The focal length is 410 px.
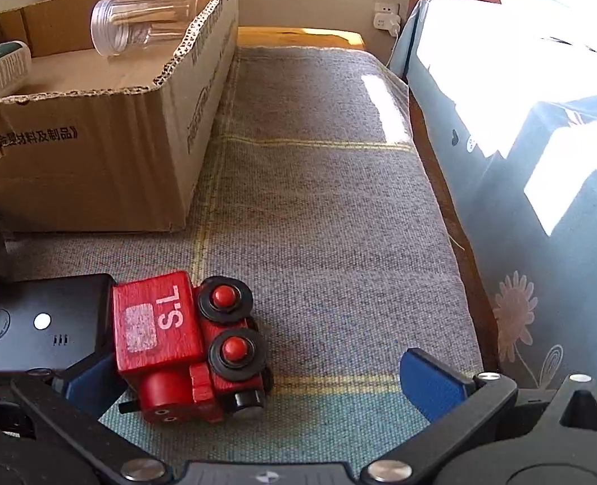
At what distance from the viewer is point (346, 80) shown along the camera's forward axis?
0.319 meters

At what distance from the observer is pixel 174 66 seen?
15.3 cm

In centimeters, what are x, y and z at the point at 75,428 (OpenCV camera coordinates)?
(-3.9, 3.3, 6.1)

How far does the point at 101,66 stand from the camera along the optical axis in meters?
0.304

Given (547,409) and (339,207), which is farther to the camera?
(339,207)

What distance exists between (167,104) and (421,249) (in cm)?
13.3

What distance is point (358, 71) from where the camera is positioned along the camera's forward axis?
330 mm

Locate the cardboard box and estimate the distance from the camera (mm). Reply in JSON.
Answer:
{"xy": [17, 159], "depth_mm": 147}

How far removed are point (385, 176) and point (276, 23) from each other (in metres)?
1.261

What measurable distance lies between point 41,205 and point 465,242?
0.818m

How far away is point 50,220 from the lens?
176 mm

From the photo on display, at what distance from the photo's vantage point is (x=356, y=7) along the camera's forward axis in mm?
1255

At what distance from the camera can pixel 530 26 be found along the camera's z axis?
2.932 ft

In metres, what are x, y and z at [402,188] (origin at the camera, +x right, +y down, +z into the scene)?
(0.058, -0.030, 0.228)

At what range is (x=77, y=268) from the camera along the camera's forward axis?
17.7 centimetres

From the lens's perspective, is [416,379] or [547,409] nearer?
[547,409]

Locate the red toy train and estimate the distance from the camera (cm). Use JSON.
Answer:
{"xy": [183, 344], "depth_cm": 12.2}

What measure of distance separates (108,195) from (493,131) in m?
0.724

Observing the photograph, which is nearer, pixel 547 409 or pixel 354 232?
pixel 547 409
